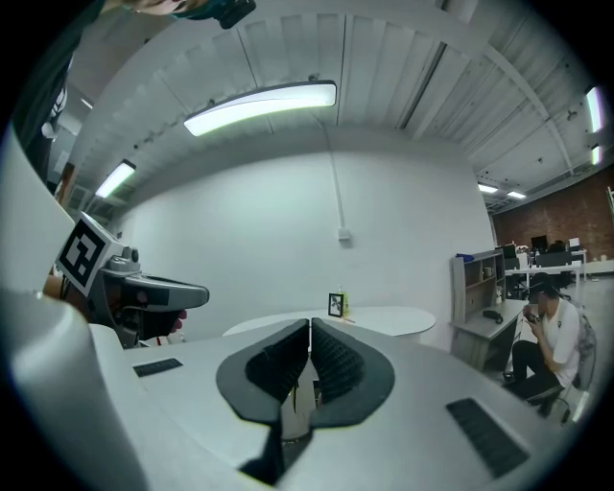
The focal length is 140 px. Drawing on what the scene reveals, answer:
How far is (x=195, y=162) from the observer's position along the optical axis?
140.8 cm

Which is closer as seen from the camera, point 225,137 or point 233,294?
point 233,294

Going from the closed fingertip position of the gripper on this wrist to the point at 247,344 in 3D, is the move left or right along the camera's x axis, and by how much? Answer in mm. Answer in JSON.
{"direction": "left", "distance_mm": 25}

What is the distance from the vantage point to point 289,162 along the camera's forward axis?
130.1cm

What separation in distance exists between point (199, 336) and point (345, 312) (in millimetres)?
1481

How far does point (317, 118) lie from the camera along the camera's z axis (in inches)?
49.46

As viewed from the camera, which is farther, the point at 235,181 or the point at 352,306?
the point at 235,181

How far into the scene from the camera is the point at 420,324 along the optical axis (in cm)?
58.6

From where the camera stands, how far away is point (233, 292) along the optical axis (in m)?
1.17

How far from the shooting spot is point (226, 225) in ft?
4.11

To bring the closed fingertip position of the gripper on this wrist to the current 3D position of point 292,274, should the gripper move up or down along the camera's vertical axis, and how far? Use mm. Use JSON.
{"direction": "down", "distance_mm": 171}

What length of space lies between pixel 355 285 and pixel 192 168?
2.29m

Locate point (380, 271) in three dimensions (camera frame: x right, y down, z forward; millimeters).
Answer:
(564, 202, 1115)

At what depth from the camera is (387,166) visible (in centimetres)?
123.5

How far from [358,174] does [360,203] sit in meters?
0.31

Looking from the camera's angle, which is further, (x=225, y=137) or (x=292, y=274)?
(x=225, y=137)

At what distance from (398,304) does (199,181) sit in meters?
2.40

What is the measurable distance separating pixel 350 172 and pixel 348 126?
66.4 cm

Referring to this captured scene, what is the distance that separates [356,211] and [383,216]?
0.795 ft

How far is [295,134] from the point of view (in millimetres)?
1346

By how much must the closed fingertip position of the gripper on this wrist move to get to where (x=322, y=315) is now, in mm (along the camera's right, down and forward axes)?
(87, 428, 852)

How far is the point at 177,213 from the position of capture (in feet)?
4.35

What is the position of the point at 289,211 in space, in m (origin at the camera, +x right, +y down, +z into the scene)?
(-0.191, -0.311, 1.233)

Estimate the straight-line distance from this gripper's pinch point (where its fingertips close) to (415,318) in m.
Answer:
0.89

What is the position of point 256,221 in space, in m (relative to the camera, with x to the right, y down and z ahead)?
(-0.487, -0.234, 1.239)
